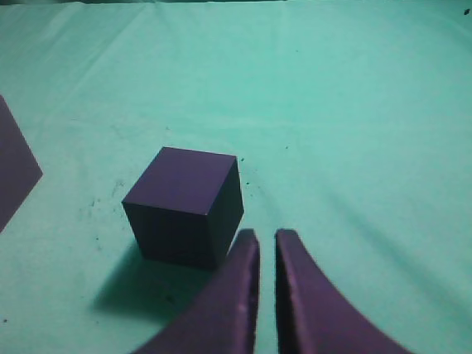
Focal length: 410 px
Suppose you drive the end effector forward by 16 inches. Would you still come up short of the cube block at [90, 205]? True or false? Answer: False.
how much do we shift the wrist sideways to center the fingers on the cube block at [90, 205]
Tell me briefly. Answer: Around 5.1 inches left.
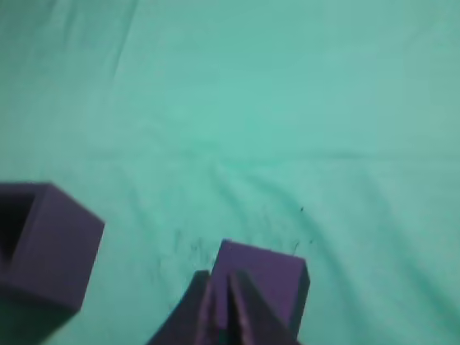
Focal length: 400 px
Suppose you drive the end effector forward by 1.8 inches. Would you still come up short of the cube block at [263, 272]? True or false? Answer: True.
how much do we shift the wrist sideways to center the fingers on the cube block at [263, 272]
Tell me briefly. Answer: Around 1.2 inches right.
